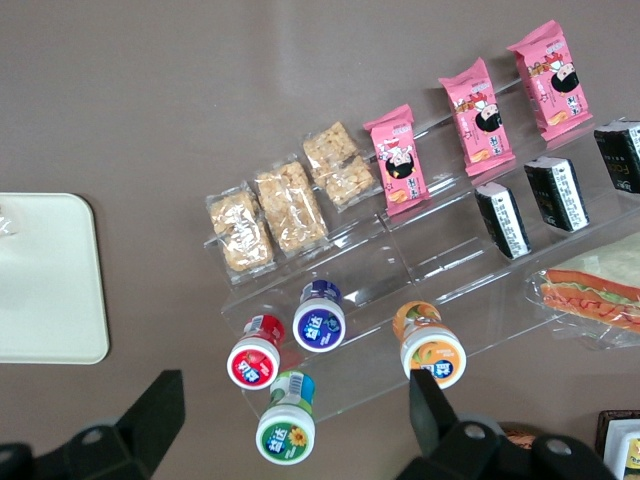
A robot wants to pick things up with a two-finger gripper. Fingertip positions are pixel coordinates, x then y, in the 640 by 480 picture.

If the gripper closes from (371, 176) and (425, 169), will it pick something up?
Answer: Yes

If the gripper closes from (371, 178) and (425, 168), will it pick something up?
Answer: Yes

